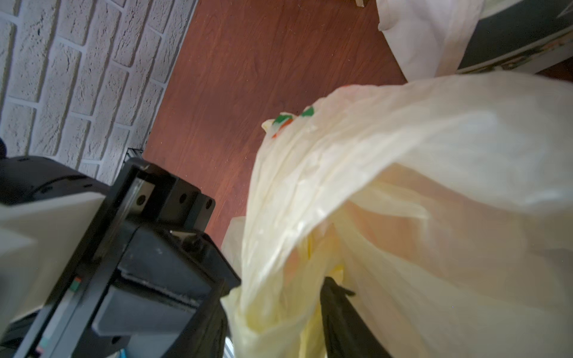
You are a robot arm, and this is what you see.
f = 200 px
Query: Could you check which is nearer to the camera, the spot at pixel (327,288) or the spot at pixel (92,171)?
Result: The spot at pixel (327,288)
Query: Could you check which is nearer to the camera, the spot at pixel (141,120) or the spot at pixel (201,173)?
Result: The spot at pixel (201,173)
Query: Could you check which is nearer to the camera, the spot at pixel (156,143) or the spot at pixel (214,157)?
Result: The spot at pixel (214,157)
